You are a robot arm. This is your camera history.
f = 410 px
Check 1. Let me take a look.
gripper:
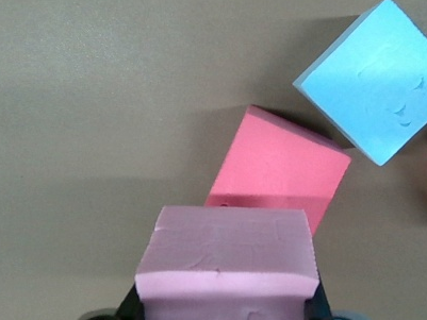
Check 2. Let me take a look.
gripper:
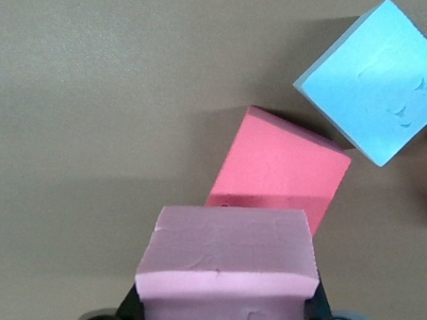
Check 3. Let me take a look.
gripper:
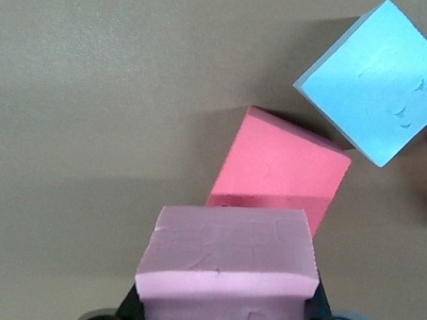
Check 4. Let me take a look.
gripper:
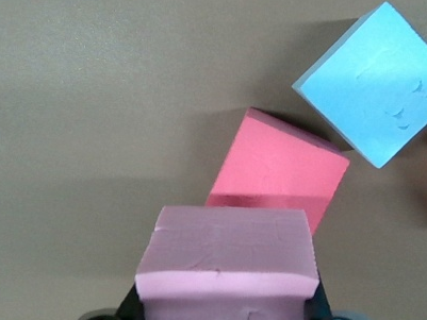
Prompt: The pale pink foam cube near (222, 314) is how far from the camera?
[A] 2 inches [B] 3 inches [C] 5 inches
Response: C

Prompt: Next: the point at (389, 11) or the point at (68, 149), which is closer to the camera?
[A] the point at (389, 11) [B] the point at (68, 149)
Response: A

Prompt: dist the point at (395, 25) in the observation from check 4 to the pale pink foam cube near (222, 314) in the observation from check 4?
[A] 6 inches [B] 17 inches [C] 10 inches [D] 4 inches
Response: A

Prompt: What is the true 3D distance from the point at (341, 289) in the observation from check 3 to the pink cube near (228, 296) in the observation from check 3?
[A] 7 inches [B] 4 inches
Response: A

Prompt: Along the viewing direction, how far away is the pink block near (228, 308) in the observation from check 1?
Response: 5 inches.

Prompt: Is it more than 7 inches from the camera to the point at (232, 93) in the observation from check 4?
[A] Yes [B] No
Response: A

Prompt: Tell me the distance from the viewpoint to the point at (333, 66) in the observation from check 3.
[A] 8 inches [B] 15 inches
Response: A

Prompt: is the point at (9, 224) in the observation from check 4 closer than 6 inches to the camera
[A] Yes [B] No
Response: B

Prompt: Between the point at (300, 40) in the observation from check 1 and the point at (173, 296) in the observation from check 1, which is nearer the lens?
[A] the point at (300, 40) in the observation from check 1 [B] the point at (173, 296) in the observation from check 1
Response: B

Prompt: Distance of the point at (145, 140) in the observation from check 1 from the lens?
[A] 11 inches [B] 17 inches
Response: A

